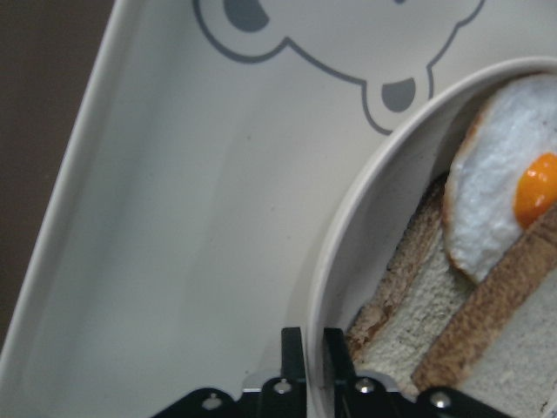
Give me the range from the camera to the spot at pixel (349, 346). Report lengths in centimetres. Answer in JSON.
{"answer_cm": 16.6}
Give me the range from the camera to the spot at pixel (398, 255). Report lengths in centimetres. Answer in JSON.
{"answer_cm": 16.7}
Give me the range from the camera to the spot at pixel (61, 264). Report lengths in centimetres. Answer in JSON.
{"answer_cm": 13.1}
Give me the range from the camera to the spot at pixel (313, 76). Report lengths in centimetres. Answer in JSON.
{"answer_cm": 15.0}
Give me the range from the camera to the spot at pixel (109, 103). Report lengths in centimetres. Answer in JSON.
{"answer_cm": 12.5}
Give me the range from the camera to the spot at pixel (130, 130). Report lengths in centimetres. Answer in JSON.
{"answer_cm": 13.0}
